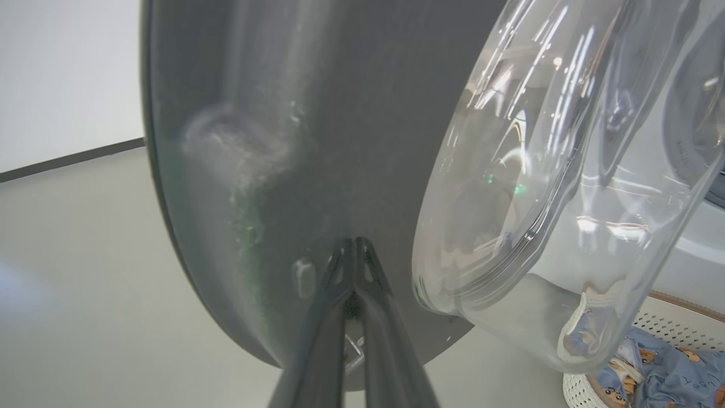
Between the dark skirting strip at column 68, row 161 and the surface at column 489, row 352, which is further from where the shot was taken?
The dark skirting strip at column 68, row 161.
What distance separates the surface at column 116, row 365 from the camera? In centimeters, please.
54.5 centimeters.
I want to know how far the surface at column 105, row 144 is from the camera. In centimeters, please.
116.0 centimeters.
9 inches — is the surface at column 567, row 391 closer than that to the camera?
Nope.
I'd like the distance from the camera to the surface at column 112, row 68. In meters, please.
1.016 meters.
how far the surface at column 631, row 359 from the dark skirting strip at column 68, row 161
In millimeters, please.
1820 millimeters.
